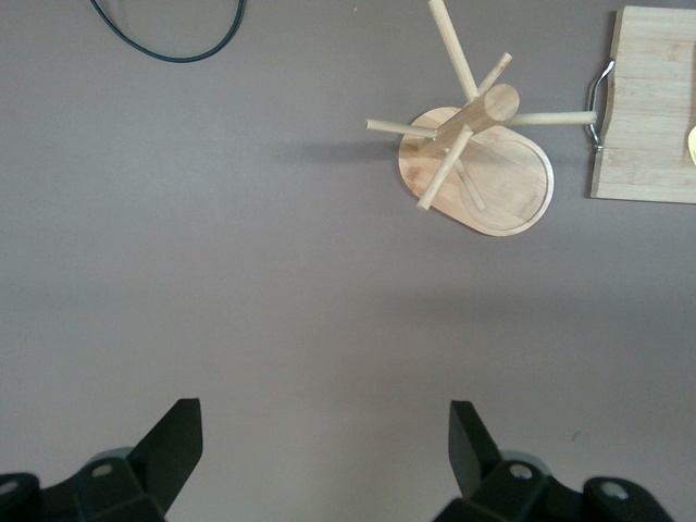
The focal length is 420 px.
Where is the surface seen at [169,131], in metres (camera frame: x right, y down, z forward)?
(-0.246, -0.181, 0.565)

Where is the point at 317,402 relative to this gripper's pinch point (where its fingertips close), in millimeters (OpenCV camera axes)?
(-41, 142, 461)

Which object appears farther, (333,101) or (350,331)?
(350,331)

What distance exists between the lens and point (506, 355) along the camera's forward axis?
0.615m

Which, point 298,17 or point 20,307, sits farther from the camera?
point 20,307

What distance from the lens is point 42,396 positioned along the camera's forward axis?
2.039ft

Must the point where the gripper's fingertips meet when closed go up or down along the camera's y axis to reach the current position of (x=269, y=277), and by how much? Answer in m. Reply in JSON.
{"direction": "up", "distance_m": 0.045}

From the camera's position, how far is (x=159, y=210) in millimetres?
581

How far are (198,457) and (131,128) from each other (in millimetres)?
541

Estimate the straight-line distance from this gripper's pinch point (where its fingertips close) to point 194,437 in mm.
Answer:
48

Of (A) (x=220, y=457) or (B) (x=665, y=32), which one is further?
(A) (x=220, y=457)

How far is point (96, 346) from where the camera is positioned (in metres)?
0.610

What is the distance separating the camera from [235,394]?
622mm

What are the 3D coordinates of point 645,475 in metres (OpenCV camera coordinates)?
(0.454, 0.324, 0.646)

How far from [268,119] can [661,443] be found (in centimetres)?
75.2

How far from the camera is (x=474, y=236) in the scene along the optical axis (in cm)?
58.8

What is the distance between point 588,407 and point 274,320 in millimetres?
486

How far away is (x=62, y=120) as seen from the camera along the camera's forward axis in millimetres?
561

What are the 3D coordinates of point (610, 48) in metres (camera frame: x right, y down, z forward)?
(0.341, -0.286, 0.549)

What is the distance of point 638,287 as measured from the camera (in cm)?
60.0

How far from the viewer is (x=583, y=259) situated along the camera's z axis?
23.36 inches

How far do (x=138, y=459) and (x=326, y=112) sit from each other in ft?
1.695

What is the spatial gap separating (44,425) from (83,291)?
0.723 feet

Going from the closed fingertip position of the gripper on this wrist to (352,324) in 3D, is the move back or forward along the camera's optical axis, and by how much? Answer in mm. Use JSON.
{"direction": "forward", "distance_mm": 443}

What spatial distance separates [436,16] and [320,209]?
32.1 centimetres
